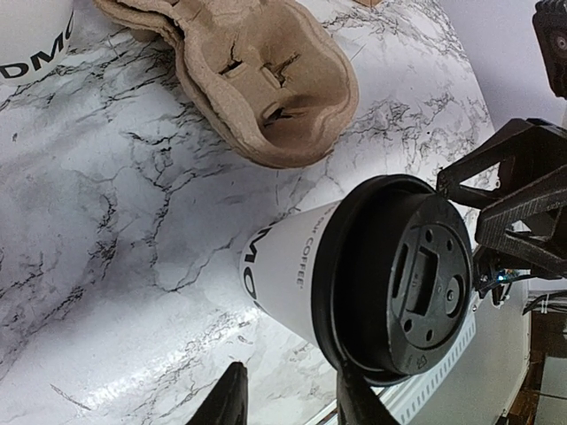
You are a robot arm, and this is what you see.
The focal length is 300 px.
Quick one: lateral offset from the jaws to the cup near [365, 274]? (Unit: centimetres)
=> Roughly 2.4 centimetres to the right for the cup near [365, 274].
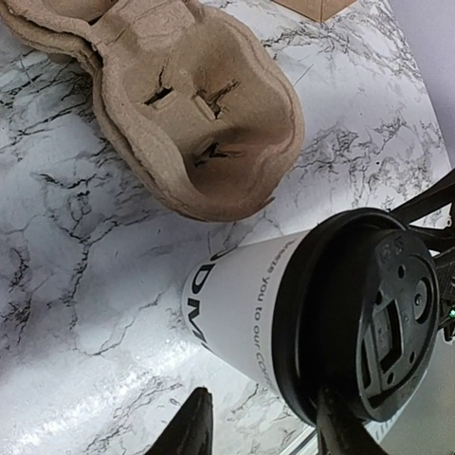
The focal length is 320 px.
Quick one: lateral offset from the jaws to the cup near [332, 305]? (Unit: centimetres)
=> Roughly 2.0 centimetres to the right for the cup near [332, 305].
